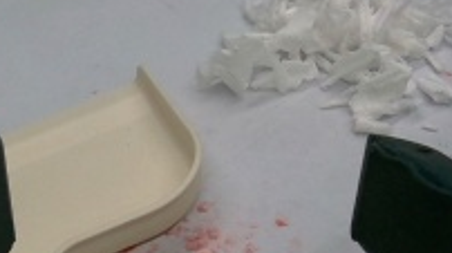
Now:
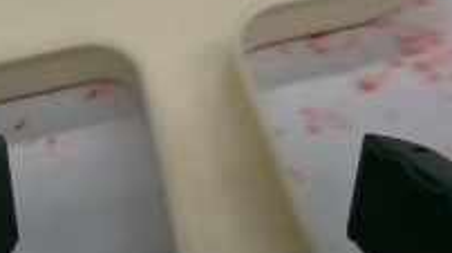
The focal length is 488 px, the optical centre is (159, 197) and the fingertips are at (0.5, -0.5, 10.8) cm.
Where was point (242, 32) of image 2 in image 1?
out of view
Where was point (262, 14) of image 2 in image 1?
[69, 251]
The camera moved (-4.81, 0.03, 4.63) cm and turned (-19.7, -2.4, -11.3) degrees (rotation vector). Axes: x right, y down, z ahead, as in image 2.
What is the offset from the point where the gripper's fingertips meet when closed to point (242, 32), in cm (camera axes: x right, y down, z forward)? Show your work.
Match in image 1: out of view, so can't triangulate
Estimated depth ≈ 13.3 cm
Right of the camera = (x − centre x) × depth ÷ focal length = (242 − 159) × 13.3 ÷ 488 = 2.3 cm
Down from the camera = (y − centre y) × depth ÷ focal length = (32 − 197) × 13.3 ÷ 488 = -4.5 cm
Offset = (right, down, depth) − fingertips = (2.3, -4.5, 13.3) − (0.5, -0.5, 10.8) = (1.8, -4.0, 2.5) cm
Between the fingers? no
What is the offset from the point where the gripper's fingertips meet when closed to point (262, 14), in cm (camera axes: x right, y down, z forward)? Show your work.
Match in image 1: (69, 251)
Lens distortion: small
Corrected for the turn = (69, 251) rotated by (19.7, 2.4, 11.3) degrees = (96, 65)
Parallax in x = 96 − 262 = -166 px
Pixels from centre = 96 − 159 = -63 px
Depth = (focal length × move right − pixels from centre × move ahead) ÷ parallax = (488 × (-4.81) − (-63) × 4.63) ÷ (-166) = (-2347.28 − (-291.69)) ÷ (-166) = -2055.59 ÷ (-166) = 12.4 cm
Right of the camera = (x − centre x) × depth ÷ focal length = (262 − 159) × 12.4 ÷ 488 = 2.6 cm
Down from the camera = (y − centre y) × depth ÷ focal length = (14 − 197) × 12.4 ÷ 488 = -4.7 cm
Offset = (right, down, depth) − fingertips = (2.6, -4.7, 12.4) − (0.5, -0.5, 10.8) = (2.1, -4.2, 1.6) cm
Between the fingers? no
